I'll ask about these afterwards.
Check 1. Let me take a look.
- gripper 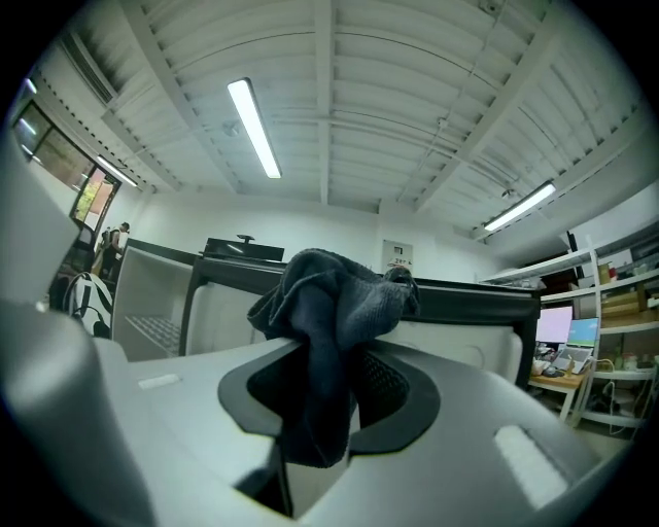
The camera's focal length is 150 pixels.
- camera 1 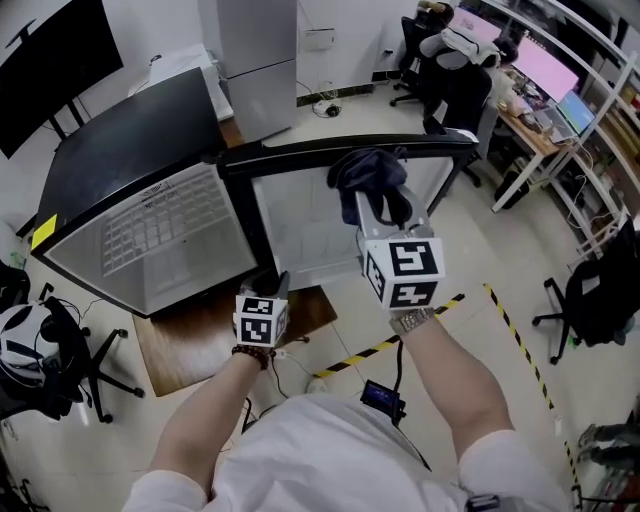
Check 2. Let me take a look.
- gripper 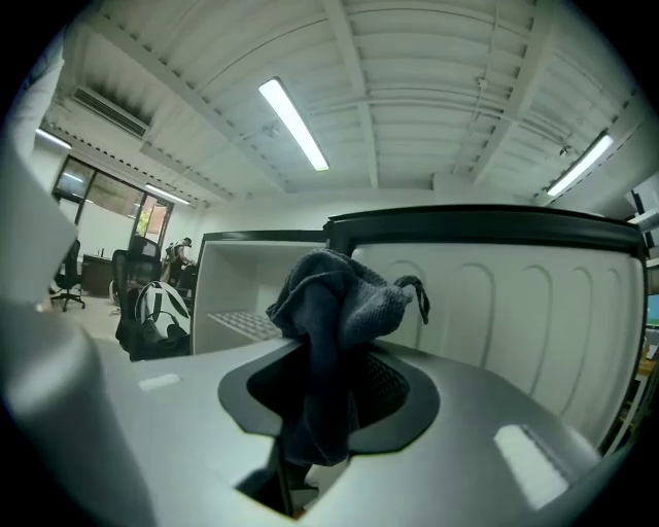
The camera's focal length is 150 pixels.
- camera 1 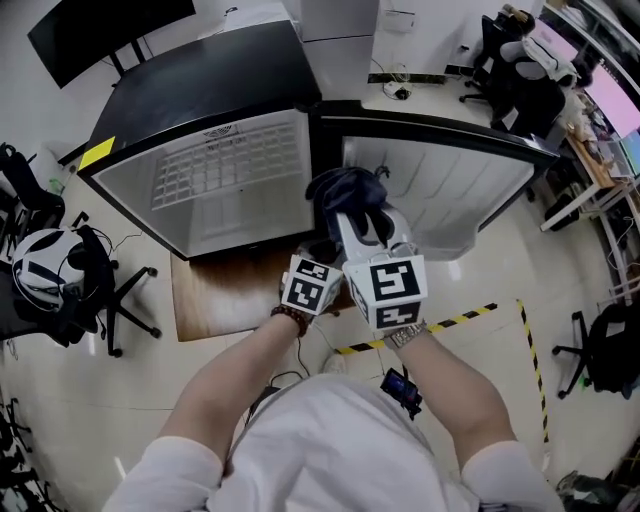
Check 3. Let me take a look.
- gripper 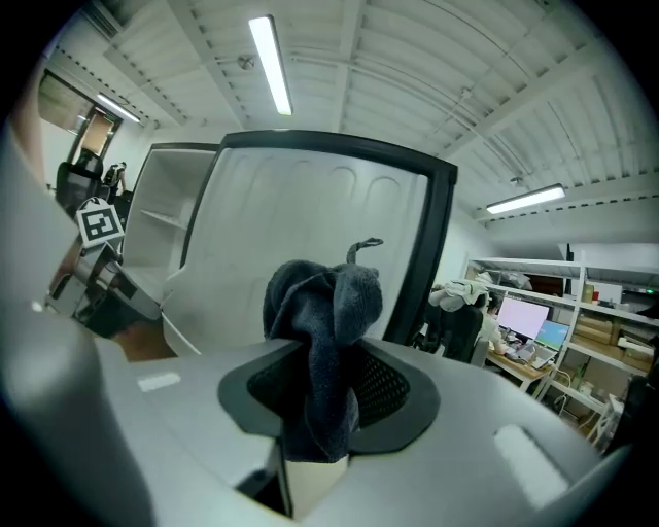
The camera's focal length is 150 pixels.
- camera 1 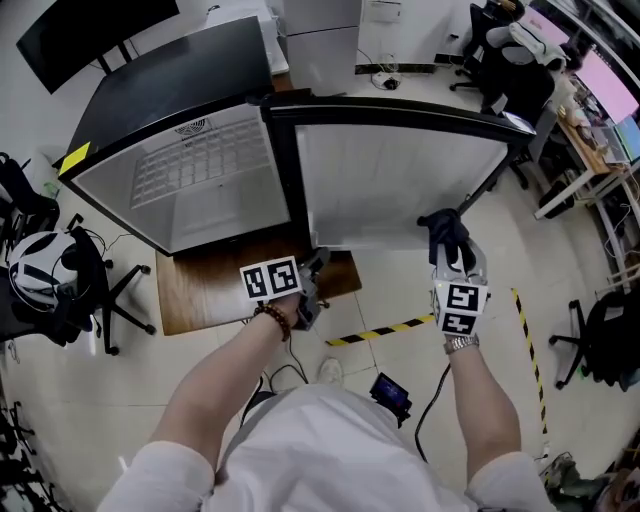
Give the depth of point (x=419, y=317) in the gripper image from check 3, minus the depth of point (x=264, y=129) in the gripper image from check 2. -111.7 centimetres
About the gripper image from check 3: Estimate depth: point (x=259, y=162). 21.7 centimetres
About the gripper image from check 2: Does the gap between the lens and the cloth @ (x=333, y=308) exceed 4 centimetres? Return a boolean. true
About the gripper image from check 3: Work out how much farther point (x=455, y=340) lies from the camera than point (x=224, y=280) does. 73.0 centimetres
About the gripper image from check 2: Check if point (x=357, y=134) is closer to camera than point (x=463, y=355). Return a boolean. false
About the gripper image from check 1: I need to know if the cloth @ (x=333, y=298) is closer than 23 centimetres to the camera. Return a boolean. true
